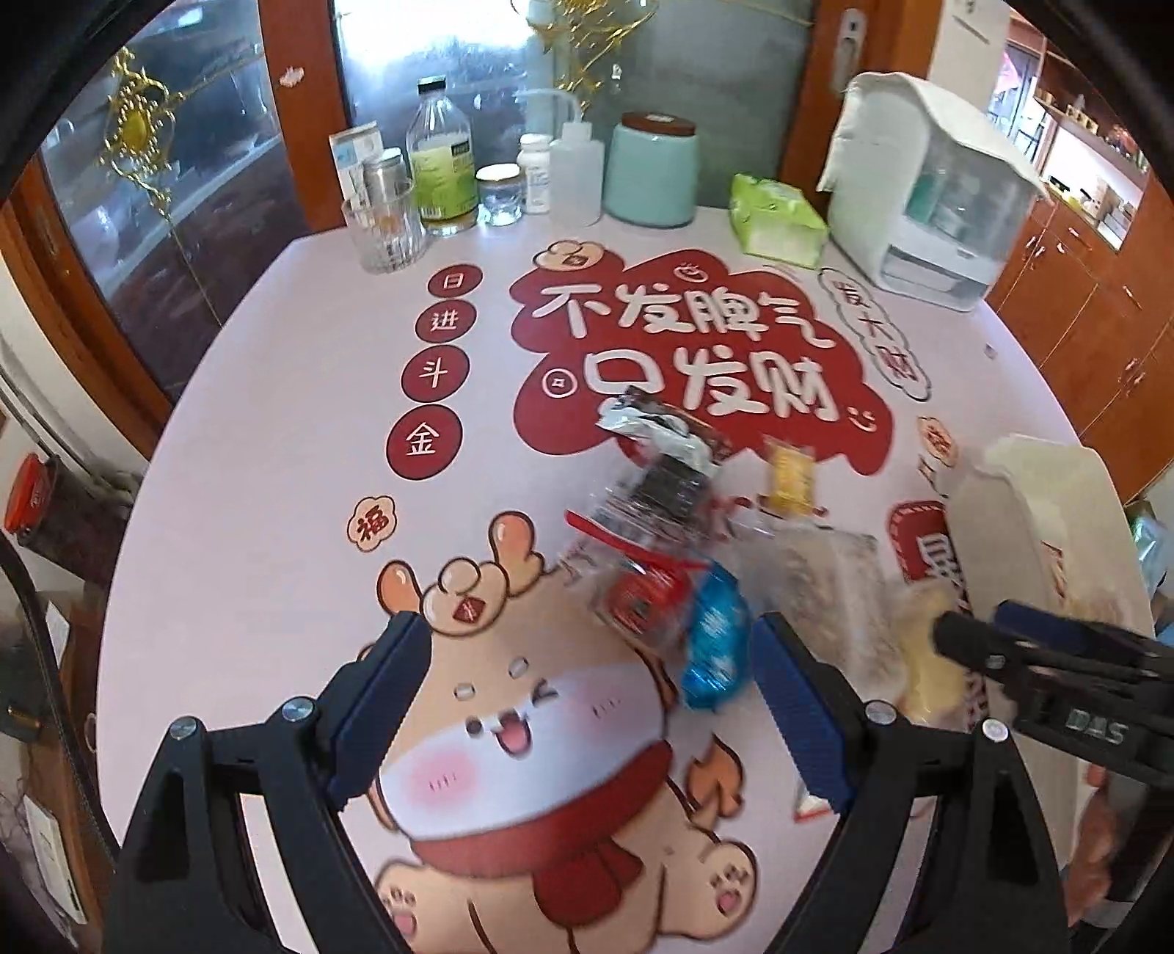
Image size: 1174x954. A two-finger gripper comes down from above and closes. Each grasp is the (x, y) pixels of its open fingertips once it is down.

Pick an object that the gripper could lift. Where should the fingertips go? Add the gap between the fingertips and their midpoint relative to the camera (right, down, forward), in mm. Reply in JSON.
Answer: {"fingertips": [[753, 476], [820, 495]], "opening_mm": 51, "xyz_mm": [137, -8, 282]}

